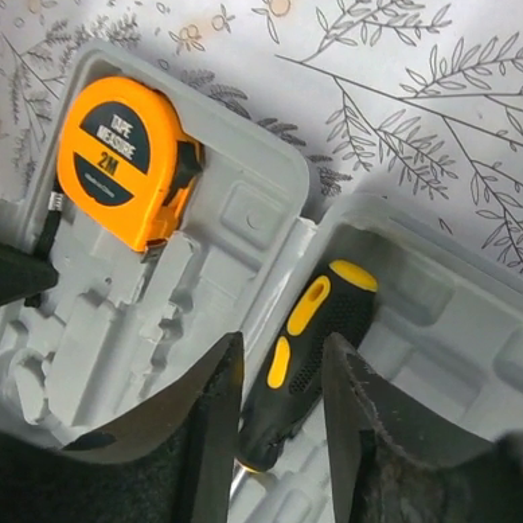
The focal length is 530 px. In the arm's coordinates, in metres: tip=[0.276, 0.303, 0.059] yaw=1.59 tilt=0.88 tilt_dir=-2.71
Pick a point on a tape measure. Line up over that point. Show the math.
Tape measure: pixel (128, 166)
Where the gripper would land: (318, 329)
Gap right in the picture ≈ -0.080 m
Gap up in the picture ≈ 0.058 m
Picture right, in the arm's axes = (cos(yaw), sin(yaw)) = (cos(1.59), sin(1.59)) = (-0.019, 1.000)
Picture up, in the arm's axes = (-sin(yaw), cos(yaw)) = (-1.000, -0.019)
Move = gap right × picture right + gap up × picture up = -0.080 × (-0.019, 1.000) + 0.058 × (-1.000, -0.019) = (-0.056, -0.081) m
Target = tip + move = (0.276, 0.303) + (-0.056, -0.081) = (0.220, 0.222) m
Length of the move = √((-0.056)² + (-0.081)²) = 0.098 m
Already lined up (within 0.02 m)? 0.098 ≥ 0.02, so no
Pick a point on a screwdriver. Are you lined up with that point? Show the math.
Screwdriver: pixel (338, 300)
Where the gripper would land: (318, 329)
Gap right in the picture ≈ 0.005 m
Gap up in the picture ≈ 0.010 m
Picture right, in the arm's axes = (cos(yaw), sin(yaw)) = (cos(1.59), sin(1.59)) = (-0.019, 1.000)
Picture up, in the arm's axes = (-sin(yaw), cos(yaw)) = (-1.000, -0.019)
Move = gap right × picture right + gap up × picture up = 0.005 × (-0.019, 1.000) + 0.010 × (-1.000, -0.019) = (-0.010, 0.005) m
Target = tip + move = (0.276, 0.303) + (-0.010, 0.005) = (0.266, 0.308) m
Length of the move = √((-0.010)² + 0.005²) = 0.011 m
Lined up (within 0.02 m)? 0.011 < 0.02, so yes
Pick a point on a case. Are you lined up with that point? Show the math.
Case: pixel (502, 356)
Where the gripper would land: (318, 329)
Gap right in the picture ≈ 0.055 m
Gap up in the picture ≈ -0.008 m
Picture right, in the arm's axes = (cos(yaw), sin(yaw)) = (cos(1.59), sin(1.59)) = (-0.019, 1.000)
Picture up, in the arm's axes = (-sin(yaw), cos(yaw)) = (-1.000, -0.019)
Move = gap right × picture right + gap up × picture up = 0.055 × (-0.019, 1.000) + (-0.008) × (-1.000, -0.019) = (0.007, 0.055) m
Target = tip + move = (0.276, 0.303) + (0.007, 0.055) = (0.283, 0.358) m
Length of the move = √(0.007² + 0.055²) = 0.055 m
Lined up (within 0.02 m)? 0.055 ≥ 0.02, so no
